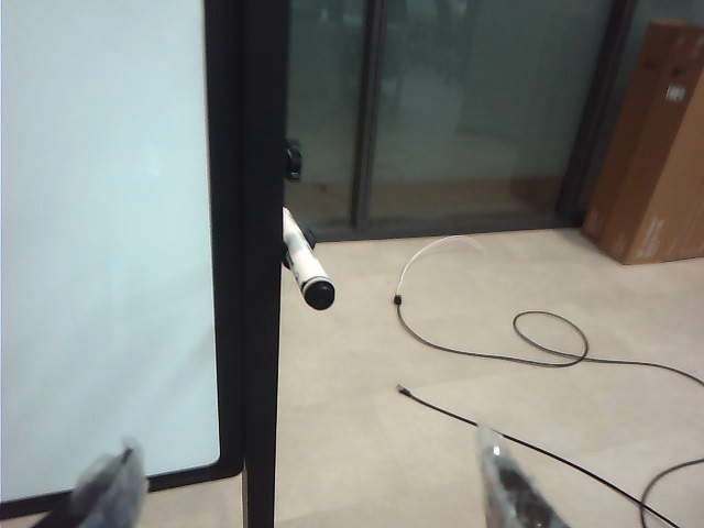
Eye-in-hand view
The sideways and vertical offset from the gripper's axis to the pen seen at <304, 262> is 0.022 m left and 0.049 m down.
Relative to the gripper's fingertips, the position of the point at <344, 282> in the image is higher.
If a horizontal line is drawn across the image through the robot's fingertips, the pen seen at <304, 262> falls above it.
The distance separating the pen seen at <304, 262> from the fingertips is 0.161 m.
